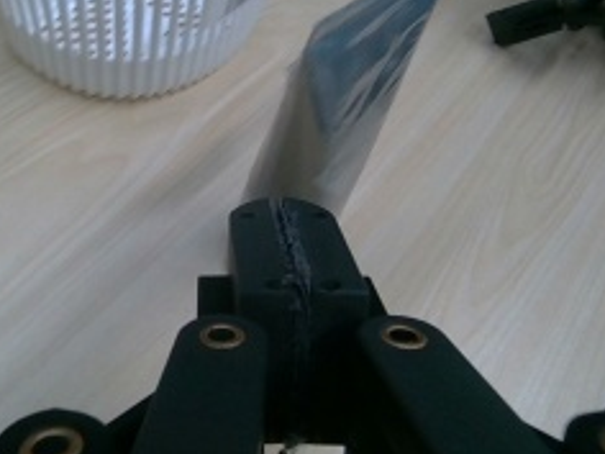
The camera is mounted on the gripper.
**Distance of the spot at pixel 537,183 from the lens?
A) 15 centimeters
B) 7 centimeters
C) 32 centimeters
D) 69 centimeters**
C)

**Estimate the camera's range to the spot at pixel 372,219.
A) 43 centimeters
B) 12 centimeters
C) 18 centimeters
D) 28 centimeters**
D)

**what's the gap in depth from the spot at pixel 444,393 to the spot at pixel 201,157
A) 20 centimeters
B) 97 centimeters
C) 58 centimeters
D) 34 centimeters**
A)

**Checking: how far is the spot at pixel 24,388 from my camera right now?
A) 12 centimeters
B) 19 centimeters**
B)

